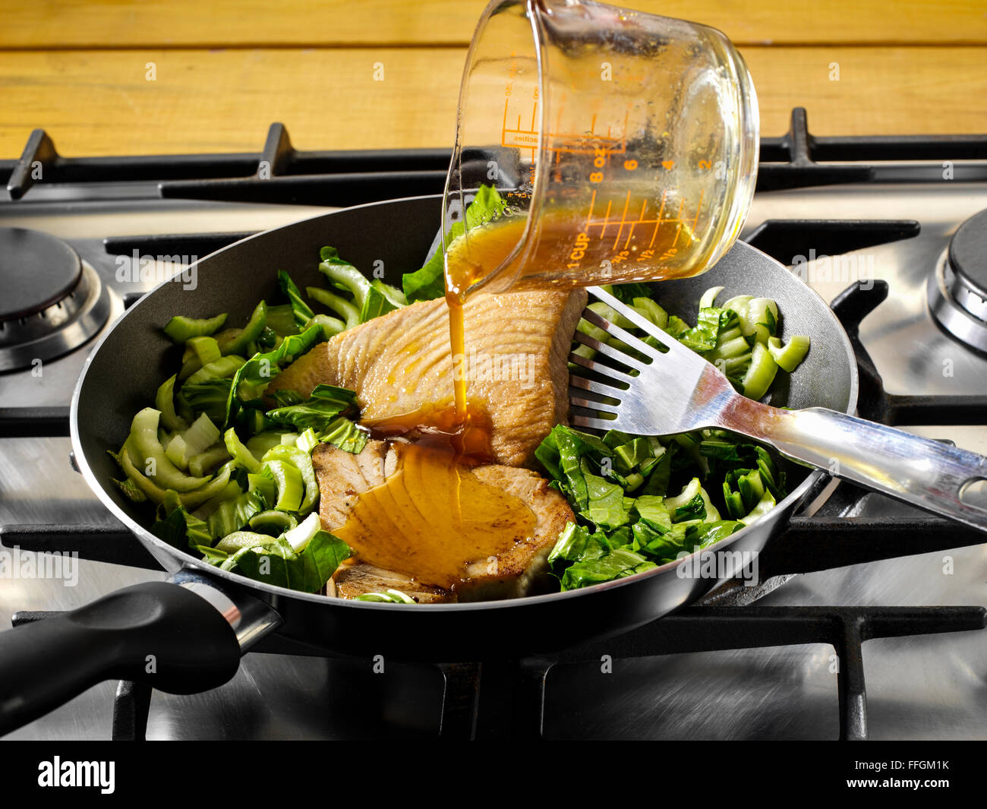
Figure out whether the browned fish fillet @ (425,364) or the pan rim is nearer the camera.
=> pan rim
What's the camera's distance to the slotted spatula head, in mm? Leave out the unit.
=> 570
How far is the browned fish fillet @ (425,364) from the pan rim @ (354,604), in mm? Leave out the unit.
=> 160
